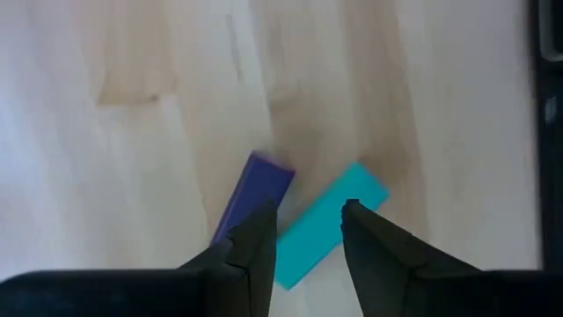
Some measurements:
The forward distance from the fingertips along the gripper's pointing direction to the cyan block @ (330, 224) is 3.3 cm.
The arm's lateral step to align the jaws with the dark purple block @ (255, 194) is 2.5 cm left.
The arm's lateral step to align the jaws with the cyan block @ (330, 224) is 1.4 cm right.
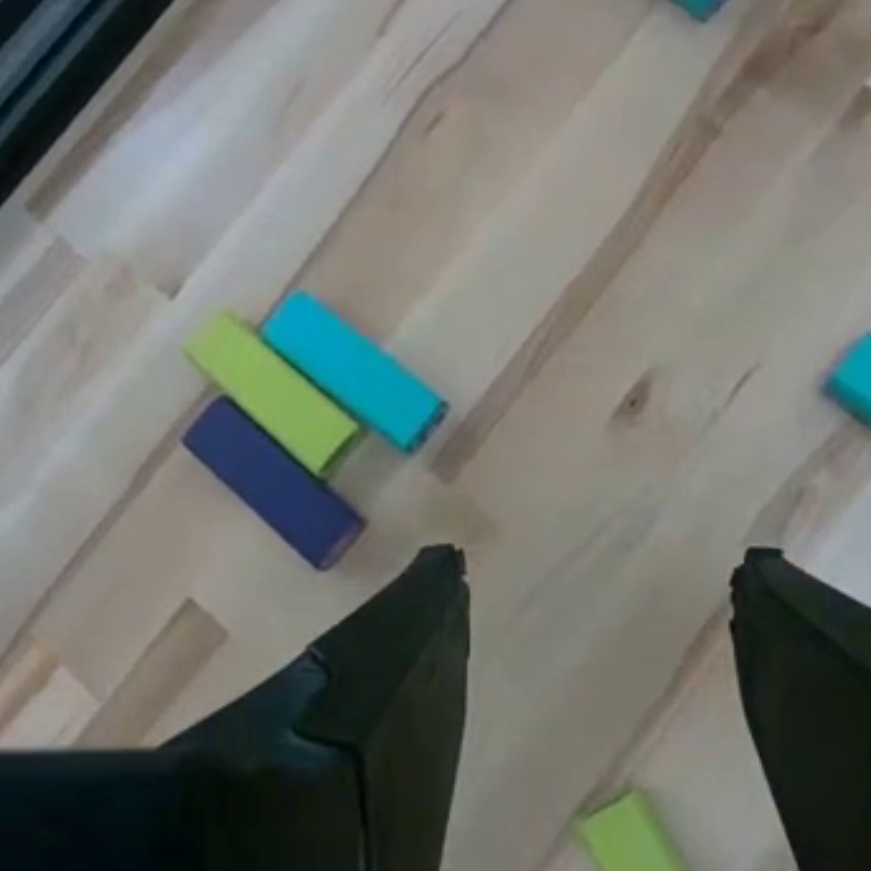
The forward distance from the fingertips along the gripper's pointing direction to the trio is 19.4 cm.
The arm's lateral step to align the jaws with the trio is 9.4 cm left.
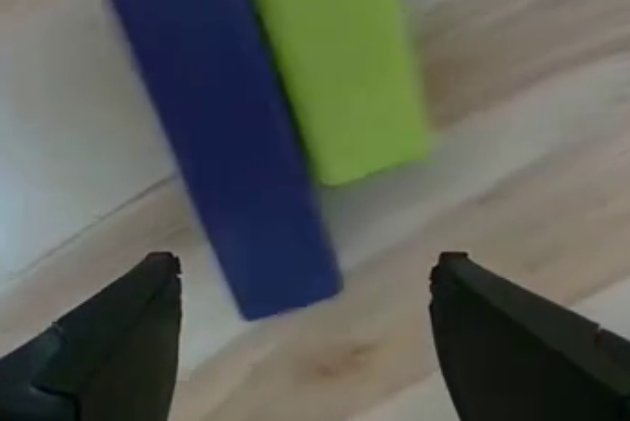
The forward distance from the fingertips along the gripper's pointing direction to the purple block @ (219, 122) is 1.2 cm.
The arm's lateral step to align the jaws with the purple block @ (219, 122) is 1.6 cm left.
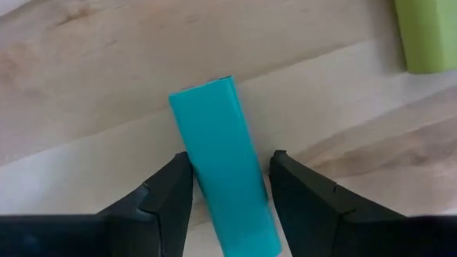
The arm's lateral step to align the jaws with the cyan block @ (226, 171) is 0.4 cm left.
